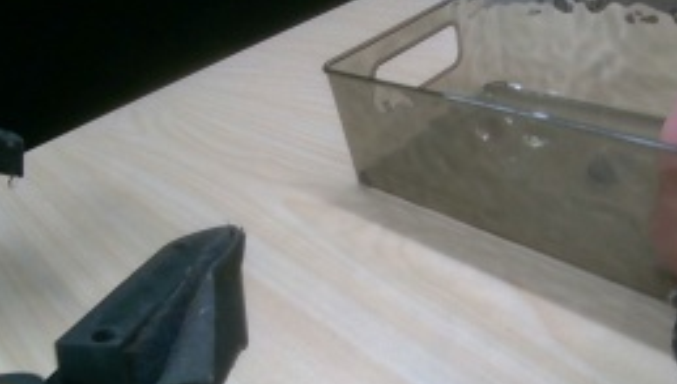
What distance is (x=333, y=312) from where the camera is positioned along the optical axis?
0.891ft

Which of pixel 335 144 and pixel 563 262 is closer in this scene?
pixel 563 262

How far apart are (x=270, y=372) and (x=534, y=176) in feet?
0.472

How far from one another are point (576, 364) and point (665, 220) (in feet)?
0.214

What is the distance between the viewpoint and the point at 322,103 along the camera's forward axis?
476mm

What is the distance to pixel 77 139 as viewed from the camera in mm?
527

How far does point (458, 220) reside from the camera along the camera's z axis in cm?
30.2

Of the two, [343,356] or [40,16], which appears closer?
[343,356]

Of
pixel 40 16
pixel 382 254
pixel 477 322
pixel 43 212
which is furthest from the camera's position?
pixel 40 16

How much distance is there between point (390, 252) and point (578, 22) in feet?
0.645

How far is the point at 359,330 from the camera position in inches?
10.11

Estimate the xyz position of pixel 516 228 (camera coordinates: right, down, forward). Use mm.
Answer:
(87, 18, 271)

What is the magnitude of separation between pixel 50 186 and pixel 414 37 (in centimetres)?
30.0

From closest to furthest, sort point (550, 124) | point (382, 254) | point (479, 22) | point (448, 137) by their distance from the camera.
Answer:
point (550, 124) → point (448, 137) → point (382, 254) → point (479, 22)

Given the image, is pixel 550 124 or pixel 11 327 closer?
pixel 550 124

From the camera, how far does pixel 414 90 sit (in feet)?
0.875

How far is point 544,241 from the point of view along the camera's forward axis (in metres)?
0.260

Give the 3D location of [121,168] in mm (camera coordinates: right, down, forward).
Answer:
(-164, -17, 459)

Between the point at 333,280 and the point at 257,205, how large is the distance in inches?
3.87

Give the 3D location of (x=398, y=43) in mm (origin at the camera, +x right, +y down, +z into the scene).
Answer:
(38, -91, 349)

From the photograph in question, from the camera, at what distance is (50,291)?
345 mm

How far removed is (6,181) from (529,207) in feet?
1.376

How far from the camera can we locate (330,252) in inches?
12.22
